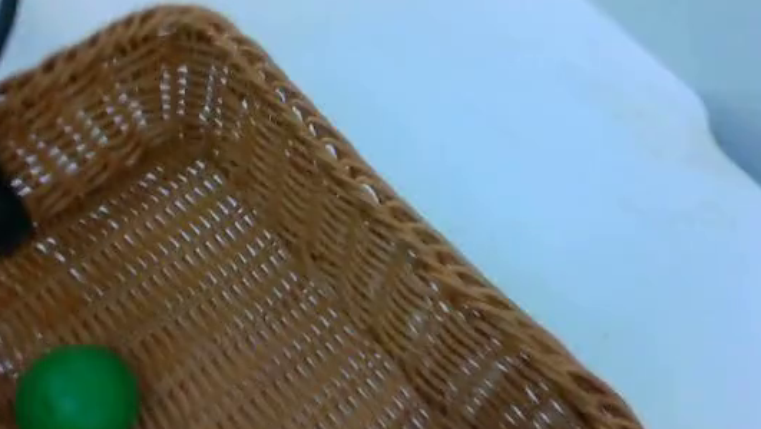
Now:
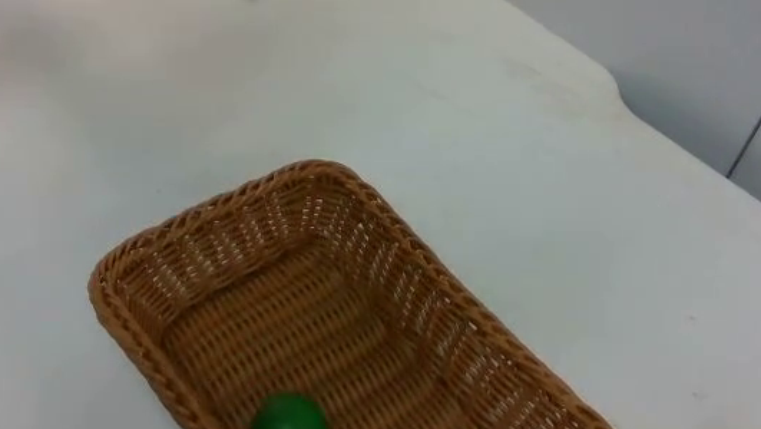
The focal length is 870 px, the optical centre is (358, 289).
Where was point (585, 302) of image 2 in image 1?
[663, 400]
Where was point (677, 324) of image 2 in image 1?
out of view
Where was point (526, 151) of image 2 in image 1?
[600, 197]
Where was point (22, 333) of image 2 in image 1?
out of view
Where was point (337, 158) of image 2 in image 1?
hidden
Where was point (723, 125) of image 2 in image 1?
out of view
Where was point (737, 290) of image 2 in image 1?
out of view
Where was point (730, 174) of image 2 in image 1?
out of view
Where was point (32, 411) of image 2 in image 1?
out of view
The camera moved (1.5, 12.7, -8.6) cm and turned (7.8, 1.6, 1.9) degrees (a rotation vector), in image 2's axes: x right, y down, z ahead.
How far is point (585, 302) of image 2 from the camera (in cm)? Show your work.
Same point in image 1: (663, 400)
Lens distortion: small
Corrected for the turn = (663, 400) rotated by (-7.8, -1.6, -1.9) degrees = (649, 511)
Shift in y = 511 - 302 = 209 px
Pixels from centre = 511 - 289 = 222 px
Depth = (focal length × move down - pixels from centre × move ahead) / shift = (870 × 12.7 - 222 × (-8.6)) / 209 = (11049 - (-1909.2)) / 209 = 12958.2 / 209 = 62.0 cm
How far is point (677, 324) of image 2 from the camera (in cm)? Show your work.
Same point in image 1: out of view, so can't triangulate
Depth ≈ 61.6 cm
